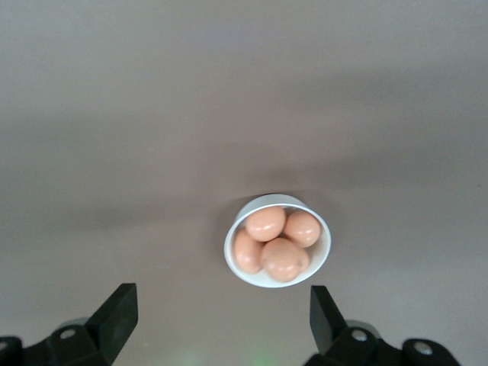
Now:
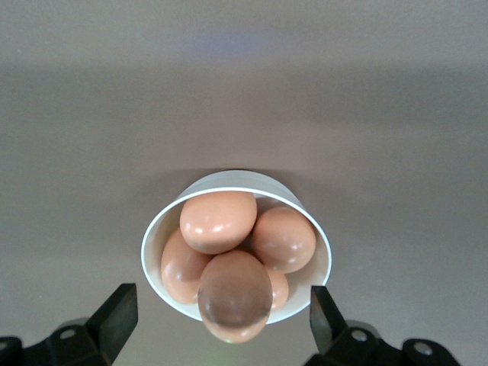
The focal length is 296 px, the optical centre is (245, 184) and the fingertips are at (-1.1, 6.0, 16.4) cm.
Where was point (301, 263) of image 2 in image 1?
[313, 240]
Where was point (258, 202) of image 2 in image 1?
[285, 210]
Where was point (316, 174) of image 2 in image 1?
[314, 190]
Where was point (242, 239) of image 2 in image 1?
[280, 231]
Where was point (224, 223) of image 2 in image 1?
[270, 224]
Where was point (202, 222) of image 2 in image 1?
[259, 224]
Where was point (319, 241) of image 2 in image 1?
[322, 227]
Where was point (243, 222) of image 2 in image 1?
[279, 222]
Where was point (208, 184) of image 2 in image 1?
[257, 205]
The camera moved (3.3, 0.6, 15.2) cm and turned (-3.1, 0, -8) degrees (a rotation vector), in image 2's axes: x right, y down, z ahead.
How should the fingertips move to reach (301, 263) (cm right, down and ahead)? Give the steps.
Same point in image 1: (313, 240)
Lens distortion: small
With the camera's turn undone = (313, 240) rotated by (3.1, 0, 8) degrees = (305, 232)
Parallax in y = 232 - 263 = -31 px
Pixels from centre = 232 - 184 = 48 px
Depth = (focal length × move down - pixels from centre × move ahead) / parallax = (296 × 0.6 - 48 × 15.2) / (-31) = (177.6 - 729.6) / (-31) = -552 / (-31) = 17.8 cm
Right of the camera = (x - centre x) × depth / focal length = (301 - 245) × 17.8 / 296 = 3.4 cm
Down from the camera = (y - centre y) × depth / focal length = (263 - 184) × 17.8 / 296 = 4.8 cm
Offset = (right, down, depth) - fingertips = (3.4, 4.8, 17.8) - (-1.1, 6.0, 16.4) = (4.5, -1.2, 1.4) cm
Between the fingers? no
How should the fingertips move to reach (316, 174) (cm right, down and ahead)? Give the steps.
Same point in image 1: (314, 190)
Lens distortion: small, but the shift is too small to rely on once the turn is undone
Depth by eye ≈ 20.0 cm
Right of the camera = (x - centre x) × depth / focal length = (316 - 245) × 20.0 / 296 = 4.8 cm
Down from the camera = (y - centre y) × depth / focal length = (174 - 184) × 20.0 / 296 = -0.7 cm
Offset = (right, down, depth) - fingertips = (4.8, -0.7, 20.0) - (-1.1, 6.0, 16.4) = (5.9, -6.7, 3.6) cm
Between the fingers? no
